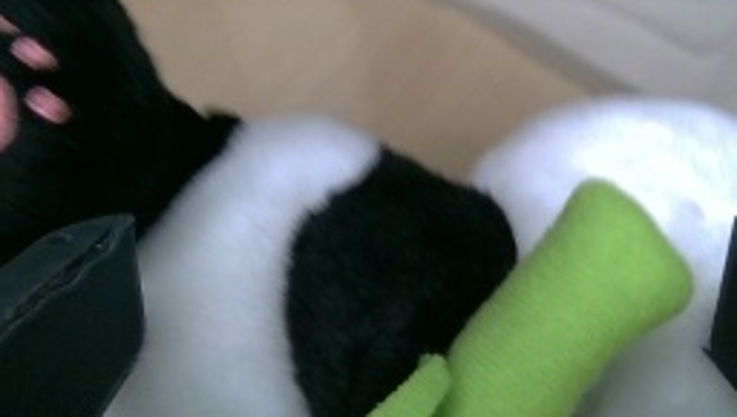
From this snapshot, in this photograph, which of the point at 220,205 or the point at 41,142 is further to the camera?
the point at 220,205

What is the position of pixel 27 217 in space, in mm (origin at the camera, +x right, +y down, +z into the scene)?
(-46, 1, 84)

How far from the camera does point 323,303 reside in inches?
3.96

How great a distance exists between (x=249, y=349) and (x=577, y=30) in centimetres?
22.1

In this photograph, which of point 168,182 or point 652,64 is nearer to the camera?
point 168,182

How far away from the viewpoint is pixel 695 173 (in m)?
0.109

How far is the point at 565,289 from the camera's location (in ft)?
0.271

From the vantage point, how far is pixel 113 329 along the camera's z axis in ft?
0.262

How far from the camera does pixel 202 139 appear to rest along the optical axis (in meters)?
0.121

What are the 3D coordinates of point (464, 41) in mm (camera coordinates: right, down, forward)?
(40, -70, 261)

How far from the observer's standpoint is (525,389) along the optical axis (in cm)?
8.2

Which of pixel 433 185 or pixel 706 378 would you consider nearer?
pixel 706 378

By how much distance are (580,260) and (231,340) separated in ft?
0.183

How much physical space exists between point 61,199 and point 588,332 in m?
0.072

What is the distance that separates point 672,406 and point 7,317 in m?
0.090

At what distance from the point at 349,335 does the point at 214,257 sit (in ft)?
0.092

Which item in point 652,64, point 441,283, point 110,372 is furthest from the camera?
point 652,64

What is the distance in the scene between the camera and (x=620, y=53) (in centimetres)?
26.3

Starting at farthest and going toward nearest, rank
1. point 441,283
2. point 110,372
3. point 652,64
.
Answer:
point 652,64 > point 441,283 > point 110,372

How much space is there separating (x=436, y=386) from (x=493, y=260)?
0.098 feet

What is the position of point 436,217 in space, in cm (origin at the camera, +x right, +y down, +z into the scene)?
(1.2, 0.1, 10.7)

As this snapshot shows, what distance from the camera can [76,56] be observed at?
0.293 feet

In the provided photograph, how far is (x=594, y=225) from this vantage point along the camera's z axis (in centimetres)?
8.3
